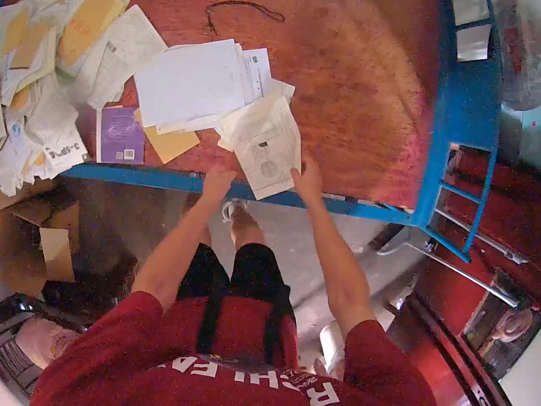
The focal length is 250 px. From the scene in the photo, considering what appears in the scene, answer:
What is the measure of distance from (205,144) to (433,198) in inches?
30.40

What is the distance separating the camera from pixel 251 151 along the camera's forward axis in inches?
27.28

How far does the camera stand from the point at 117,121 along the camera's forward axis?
1.954ft

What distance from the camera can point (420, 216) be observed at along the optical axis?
0.801 metres

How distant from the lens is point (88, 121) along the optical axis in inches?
22.49

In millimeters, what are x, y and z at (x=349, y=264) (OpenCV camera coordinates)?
(144, 107, 428)

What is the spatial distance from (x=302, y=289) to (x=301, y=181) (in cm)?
78.0

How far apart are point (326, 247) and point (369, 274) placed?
3.642 ft

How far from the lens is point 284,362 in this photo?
0.422 meters

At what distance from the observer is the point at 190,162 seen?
0.680m

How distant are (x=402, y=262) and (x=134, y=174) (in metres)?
1.341

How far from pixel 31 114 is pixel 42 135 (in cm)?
8.2

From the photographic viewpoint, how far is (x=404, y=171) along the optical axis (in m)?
0.734

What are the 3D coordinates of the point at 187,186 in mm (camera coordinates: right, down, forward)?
(-243, -51, 715)

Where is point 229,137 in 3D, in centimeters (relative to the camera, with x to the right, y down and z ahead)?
(-11.0, -18.0, 66.7)

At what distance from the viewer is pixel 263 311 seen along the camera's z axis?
521 millimetres

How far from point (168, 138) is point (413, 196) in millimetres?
798

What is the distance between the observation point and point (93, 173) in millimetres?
639
